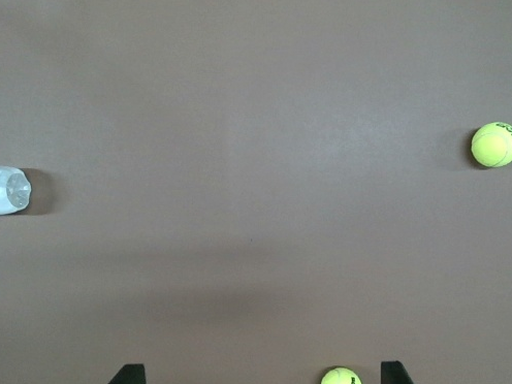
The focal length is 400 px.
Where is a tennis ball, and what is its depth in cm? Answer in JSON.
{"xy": [496, 142], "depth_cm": 57.5}
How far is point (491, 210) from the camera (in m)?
0.64
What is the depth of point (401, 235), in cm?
64.8
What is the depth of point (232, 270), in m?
0.66
